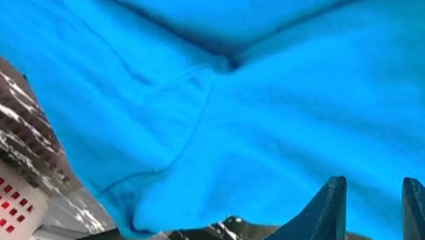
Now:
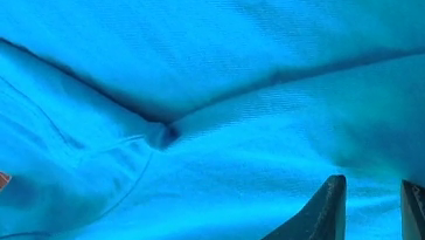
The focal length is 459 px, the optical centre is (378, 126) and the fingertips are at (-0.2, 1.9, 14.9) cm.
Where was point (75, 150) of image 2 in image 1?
[142, 86]
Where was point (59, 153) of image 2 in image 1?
[127, 91]
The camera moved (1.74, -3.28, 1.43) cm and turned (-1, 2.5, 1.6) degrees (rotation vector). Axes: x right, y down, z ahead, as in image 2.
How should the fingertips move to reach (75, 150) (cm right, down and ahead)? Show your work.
Same point in image 1: (142, 86)
Lens distortion: small
With the camera's turn undone = (142, 86) rotated by (1, -2.5, -1.6) degrees = (115, 84)
Parallax in y = 84 − 150 = -66 px
Pixels from centre = 84 − 126 = -42 px
Depth = (focal length × move down − pixels from centre × move ahead) ÷ parallax = (459 × (-3.28) − (-42) × 1.43) ÷ (-66) = (-1505.52 − (-60.06)) ÷ (-66) = -1445.46 ÷ (-66) = 21.9 cm
Right of the camera ≈ -14.6 cm
Down from the camera ≈ 1.1 cm
From the fingertips = (right, down, depth) − fingertips = (-14.6, 1.1, 21.9) − (-0.2, 1.9, 14.9) = (-14.4, -0.8, 7.0) cm
Would closing now pinch that exact spot? no
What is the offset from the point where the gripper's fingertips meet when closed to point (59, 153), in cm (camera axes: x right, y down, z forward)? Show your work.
Same point in image 1: (127, 91)
Lens distortion: small
With the camera's turn undone = (127, 91) rotated by (1, -2.5, -1.6) degrees = (99, 89)
Parallax in y = 89 − 153 = -64 px
Pixels from centre = 89 − 126 = -37 px
Depth = (focal length × move down − pixels from centre × move ahead) ÷ parallax = (459 × (-3.28) − (-37) × 1.43) ÷ (-64) = (-1505.52 − (-52.91)) ÷ (-64) = -1452.61 ÷ (-64) = 22.7 cm
Right of the camera ≈ -16.0 cm
Down from the camera ≈ 1.4 cm
From the fingertips = (right, down, depth) − fingertips = (-16.0, 1.4, 22.7) − (-0.2, 1.9, 14.9) = (-15.8, -0.5, 7.8) cm
Would closing now pinch that exact spot? no
